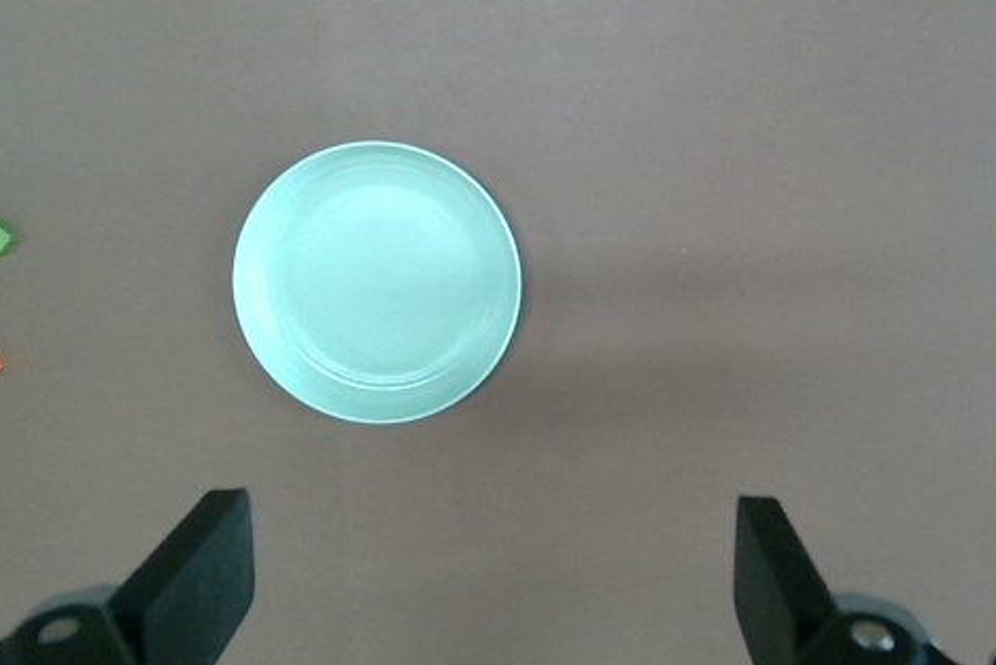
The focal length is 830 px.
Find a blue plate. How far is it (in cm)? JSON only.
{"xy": [376, 268], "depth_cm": 58.6}
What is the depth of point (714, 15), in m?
0.57
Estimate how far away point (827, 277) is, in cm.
59.3
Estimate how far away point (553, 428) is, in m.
0.60
